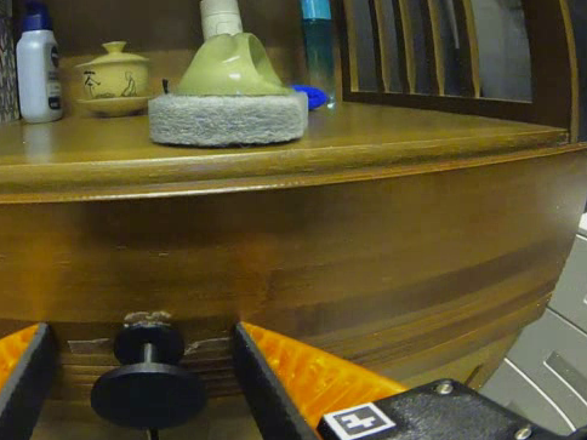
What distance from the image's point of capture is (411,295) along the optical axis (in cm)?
19.8

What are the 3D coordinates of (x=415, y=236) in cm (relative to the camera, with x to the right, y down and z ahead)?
(5.9, 1.1, 18.5)

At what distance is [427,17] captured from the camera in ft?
1.058

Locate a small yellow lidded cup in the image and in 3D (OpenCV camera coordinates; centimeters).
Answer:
[114, 76], at (-15.8, -15.0, 31.3)

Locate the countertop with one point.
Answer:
[81,152]

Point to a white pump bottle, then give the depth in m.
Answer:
(217, 0), 0.356 m

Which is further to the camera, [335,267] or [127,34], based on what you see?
[127,34]

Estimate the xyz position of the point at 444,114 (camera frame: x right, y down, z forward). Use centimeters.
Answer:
(13.8, -9.3, 31.8)

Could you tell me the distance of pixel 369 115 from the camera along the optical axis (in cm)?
31.3

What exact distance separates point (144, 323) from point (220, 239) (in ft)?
0.163

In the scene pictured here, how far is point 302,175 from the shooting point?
0.524 feet

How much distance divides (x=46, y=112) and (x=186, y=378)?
0.316m

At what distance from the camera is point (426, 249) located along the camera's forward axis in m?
0.191

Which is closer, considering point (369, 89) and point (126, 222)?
point (126, 222)

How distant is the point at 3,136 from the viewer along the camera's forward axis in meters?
0.210

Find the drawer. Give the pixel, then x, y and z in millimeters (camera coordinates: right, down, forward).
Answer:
(154, 278), at (-52, 27, 145)

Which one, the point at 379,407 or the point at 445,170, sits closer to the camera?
the point at 379,407

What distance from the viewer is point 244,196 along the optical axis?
0.147m

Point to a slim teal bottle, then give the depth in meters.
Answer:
(317,39), 0.397 meters

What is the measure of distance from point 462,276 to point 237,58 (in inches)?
7.00

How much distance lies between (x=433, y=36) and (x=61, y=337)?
390 mm

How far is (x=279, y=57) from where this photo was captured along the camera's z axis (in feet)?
1.572
